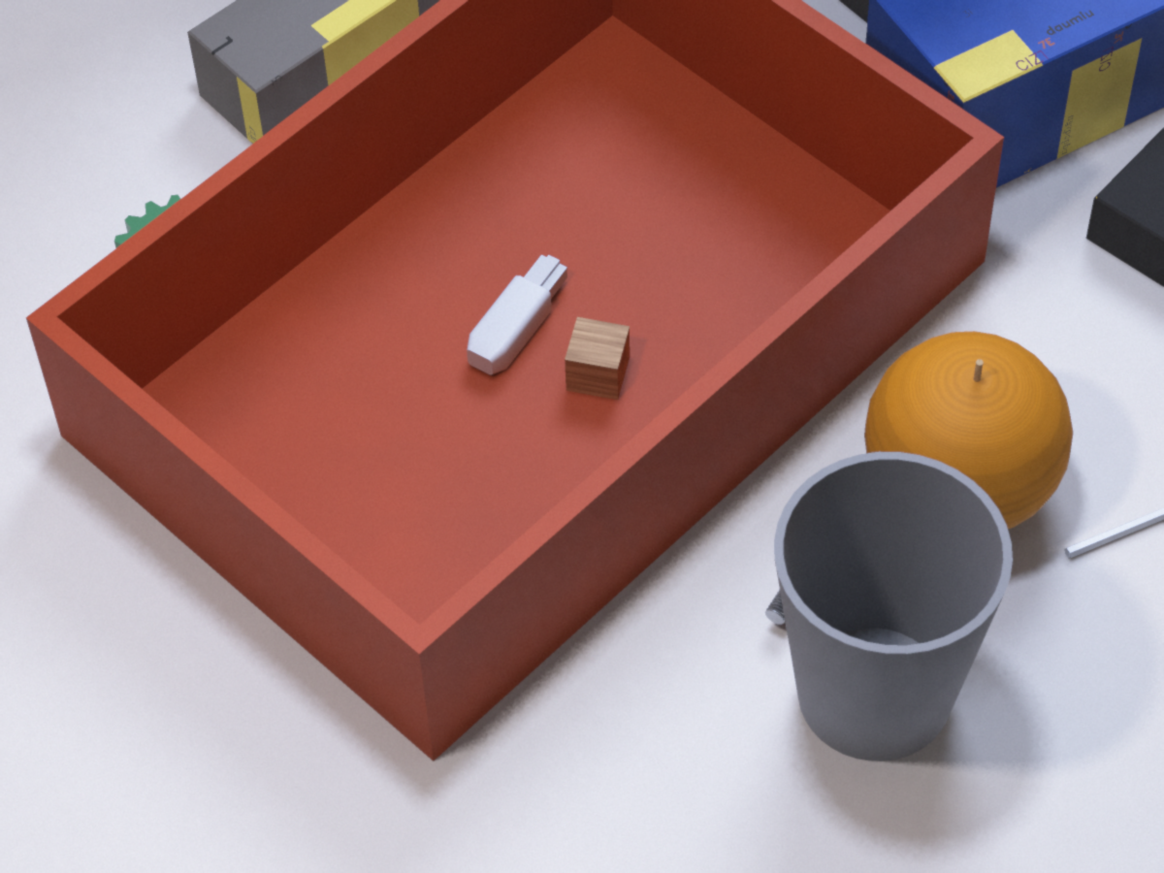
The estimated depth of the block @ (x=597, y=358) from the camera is 108.9 cm.
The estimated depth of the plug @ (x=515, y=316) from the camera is 110.8 cm.
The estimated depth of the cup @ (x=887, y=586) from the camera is 102.5 cm.
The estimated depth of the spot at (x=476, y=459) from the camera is 108.9 cm.
